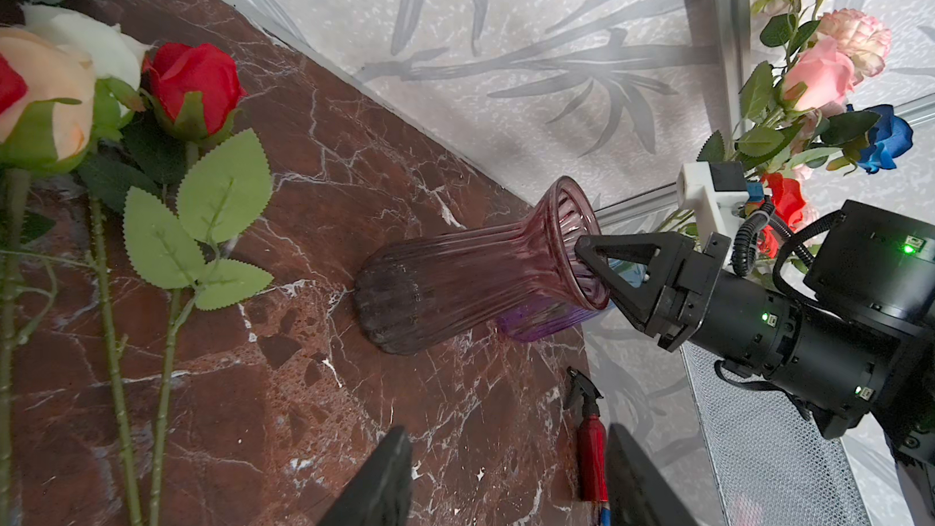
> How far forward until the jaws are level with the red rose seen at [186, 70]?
Around 20.6cm.
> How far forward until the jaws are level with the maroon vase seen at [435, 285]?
Around 20.7cm.
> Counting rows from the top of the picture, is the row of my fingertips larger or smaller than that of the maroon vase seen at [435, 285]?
Larger.
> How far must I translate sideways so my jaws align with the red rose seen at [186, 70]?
20.5cm to the left.
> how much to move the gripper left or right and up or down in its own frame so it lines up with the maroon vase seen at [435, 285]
5.7cm to the left and 9.9cm down.
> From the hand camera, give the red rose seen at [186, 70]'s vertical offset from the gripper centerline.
6.0cm up.
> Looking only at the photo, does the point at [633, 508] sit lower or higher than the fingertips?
Lower.
